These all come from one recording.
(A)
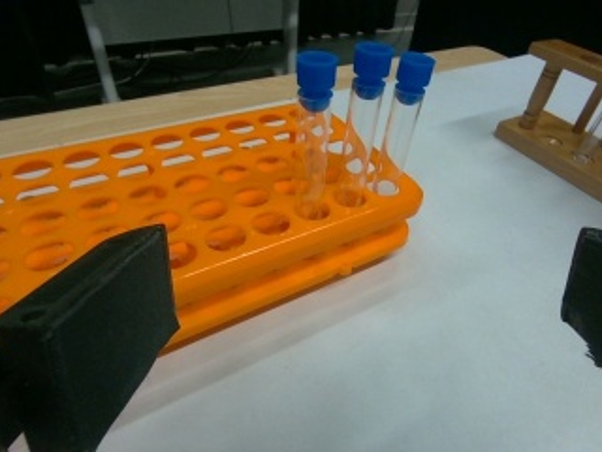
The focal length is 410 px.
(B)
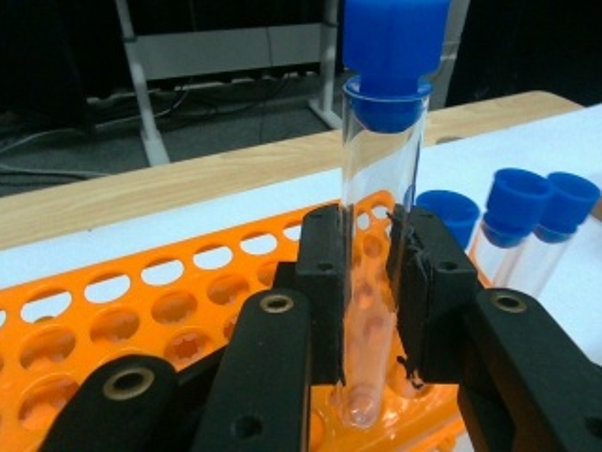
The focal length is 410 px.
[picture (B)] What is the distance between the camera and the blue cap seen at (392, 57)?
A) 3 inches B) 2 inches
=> B
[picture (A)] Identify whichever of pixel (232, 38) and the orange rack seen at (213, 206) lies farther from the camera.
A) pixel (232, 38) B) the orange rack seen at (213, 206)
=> A
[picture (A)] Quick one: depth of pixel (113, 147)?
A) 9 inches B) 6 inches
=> A
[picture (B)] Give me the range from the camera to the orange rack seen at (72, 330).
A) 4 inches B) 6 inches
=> B
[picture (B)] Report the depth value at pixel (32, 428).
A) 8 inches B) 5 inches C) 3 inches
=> B
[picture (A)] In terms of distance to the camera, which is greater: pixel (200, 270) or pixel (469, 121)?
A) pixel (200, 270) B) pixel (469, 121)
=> B
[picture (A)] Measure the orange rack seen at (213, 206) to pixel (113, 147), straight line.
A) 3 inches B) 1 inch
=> A
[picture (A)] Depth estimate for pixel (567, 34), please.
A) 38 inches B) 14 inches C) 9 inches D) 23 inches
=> A
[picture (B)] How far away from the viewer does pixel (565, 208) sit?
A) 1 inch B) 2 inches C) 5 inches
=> C
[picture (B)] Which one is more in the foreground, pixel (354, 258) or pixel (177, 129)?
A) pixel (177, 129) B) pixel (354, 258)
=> B
